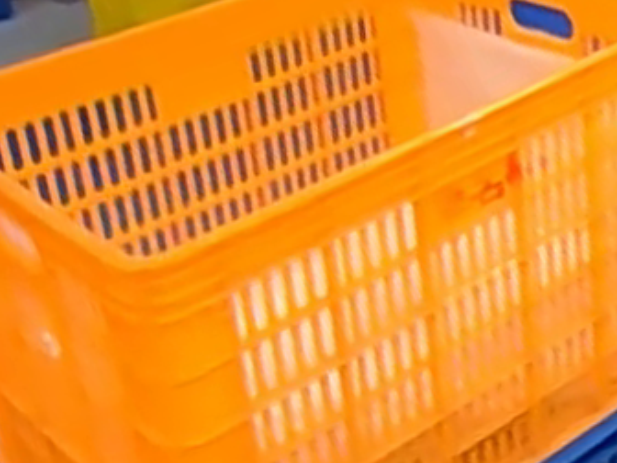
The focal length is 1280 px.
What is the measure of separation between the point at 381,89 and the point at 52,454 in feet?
1.941

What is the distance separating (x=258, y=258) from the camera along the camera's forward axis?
96.0cm

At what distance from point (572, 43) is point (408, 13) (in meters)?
0.220

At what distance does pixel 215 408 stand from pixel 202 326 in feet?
0.259

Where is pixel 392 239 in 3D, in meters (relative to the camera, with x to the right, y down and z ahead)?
(0.068, 0.007, 1.046)

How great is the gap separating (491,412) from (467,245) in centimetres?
18.2

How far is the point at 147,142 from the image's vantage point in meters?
1.396

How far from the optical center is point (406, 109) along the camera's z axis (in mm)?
1568

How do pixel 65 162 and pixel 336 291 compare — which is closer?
pixel 336 291

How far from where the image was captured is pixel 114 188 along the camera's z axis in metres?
1.389

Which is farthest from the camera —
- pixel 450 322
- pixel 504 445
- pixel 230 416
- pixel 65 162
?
pixel 65 162

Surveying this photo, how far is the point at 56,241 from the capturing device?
0.994m

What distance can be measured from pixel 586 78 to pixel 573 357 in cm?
29.3

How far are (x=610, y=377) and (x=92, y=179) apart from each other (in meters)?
0.578

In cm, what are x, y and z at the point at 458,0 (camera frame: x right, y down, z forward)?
(17.6, -27.4, 150.7)

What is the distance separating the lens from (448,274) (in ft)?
3.630

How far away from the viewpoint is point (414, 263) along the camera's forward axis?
1.075 metres

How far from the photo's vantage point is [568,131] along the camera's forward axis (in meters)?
1.133

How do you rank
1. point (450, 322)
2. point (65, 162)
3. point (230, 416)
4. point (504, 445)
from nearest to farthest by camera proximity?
point (230, 416)
point (450, 322)
point (504, 445)
point (65, 162)

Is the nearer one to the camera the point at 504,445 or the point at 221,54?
the point at 504,445

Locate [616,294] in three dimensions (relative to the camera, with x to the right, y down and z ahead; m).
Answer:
(0.304, 0.064, 1.253)

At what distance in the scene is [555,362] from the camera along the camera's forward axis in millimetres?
1238

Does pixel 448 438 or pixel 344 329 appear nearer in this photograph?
pixel 344 329
